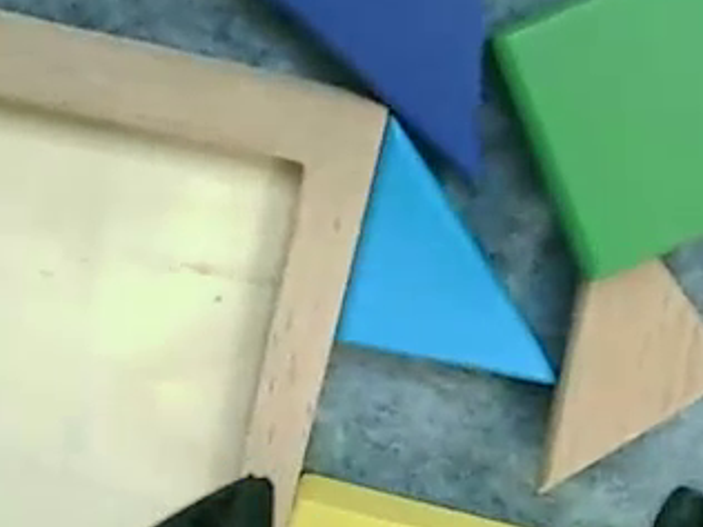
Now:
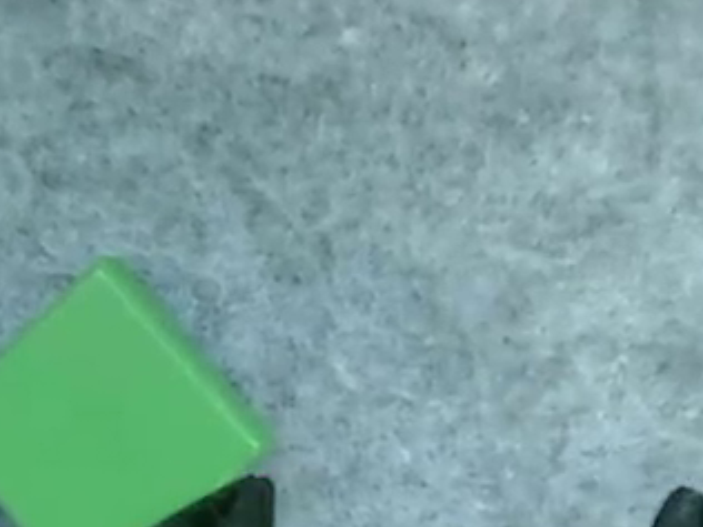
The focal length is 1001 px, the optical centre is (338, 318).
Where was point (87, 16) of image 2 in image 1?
out of view
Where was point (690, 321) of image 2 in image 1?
out of view
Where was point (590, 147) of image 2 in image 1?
out of view
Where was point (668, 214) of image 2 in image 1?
out of view
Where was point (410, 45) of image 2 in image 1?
out of view
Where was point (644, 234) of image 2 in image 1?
out of view
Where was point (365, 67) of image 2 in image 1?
out of view
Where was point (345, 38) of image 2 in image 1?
out of view
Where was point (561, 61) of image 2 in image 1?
out of view
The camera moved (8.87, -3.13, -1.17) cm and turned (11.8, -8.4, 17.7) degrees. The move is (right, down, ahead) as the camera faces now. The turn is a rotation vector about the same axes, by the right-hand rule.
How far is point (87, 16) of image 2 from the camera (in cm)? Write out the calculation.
Match in image 1: out of view, so can't triangulate
Depth ~ 13.8 cm
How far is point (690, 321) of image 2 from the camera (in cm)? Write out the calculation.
Match in image 1: out of view, so can't triangulate
Depth ~ 14.0 cm
